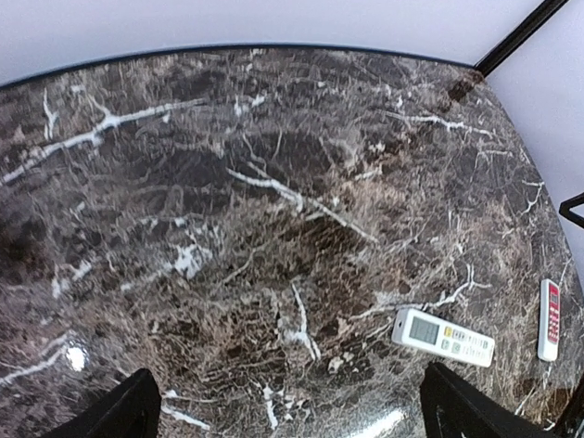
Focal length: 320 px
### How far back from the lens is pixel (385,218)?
341 millimeters

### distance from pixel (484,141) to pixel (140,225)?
545 millimeters

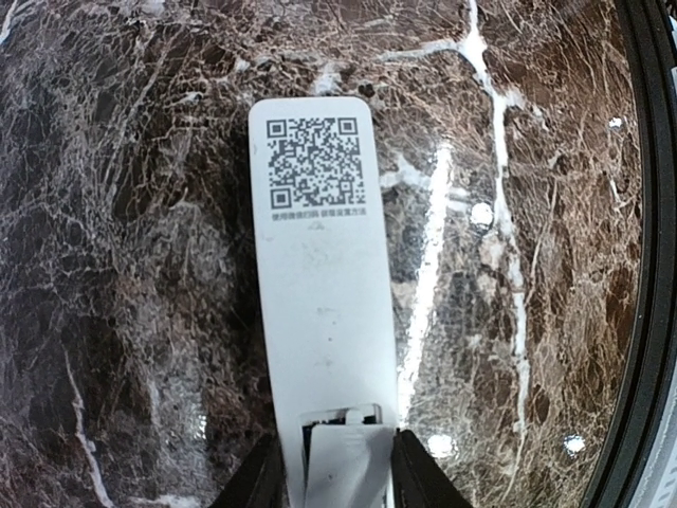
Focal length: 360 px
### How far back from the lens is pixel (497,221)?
125 millimeters

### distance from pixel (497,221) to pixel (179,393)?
127 millimeters

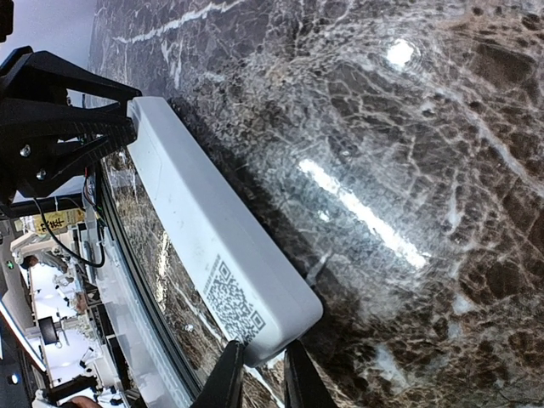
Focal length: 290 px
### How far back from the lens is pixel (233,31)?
103 millimeters

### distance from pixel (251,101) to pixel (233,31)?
34 millimeters

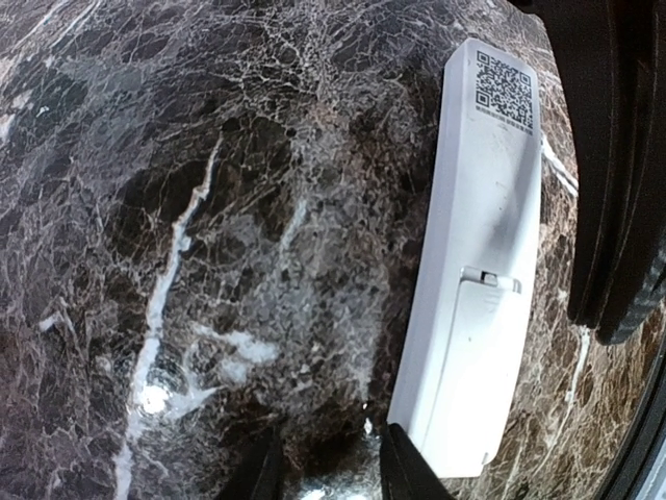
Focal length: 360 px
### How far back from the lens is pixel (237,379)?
105 millimeters

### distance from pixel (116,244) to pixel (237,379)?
59 millimeters

